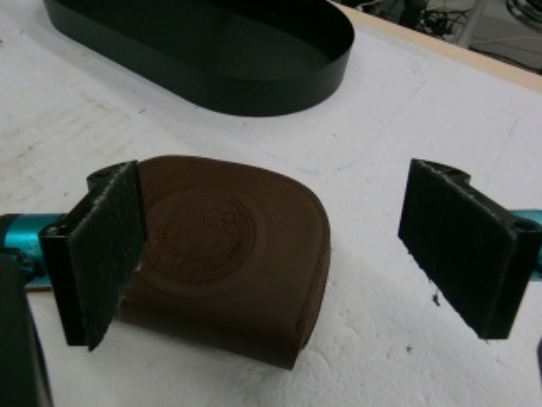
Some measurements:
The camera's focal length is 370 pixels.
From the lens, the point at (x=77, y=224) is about 7.0 cm away.
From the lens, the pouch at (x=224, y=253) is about 15.2 cm away.
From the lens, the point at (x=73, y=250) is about 6.7 cm away.
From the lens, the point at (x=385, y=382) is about 15.3 cm away.
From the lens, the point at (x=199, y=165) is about 18.3 cm away.
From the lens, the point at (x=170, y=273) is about 14.5 cm away.
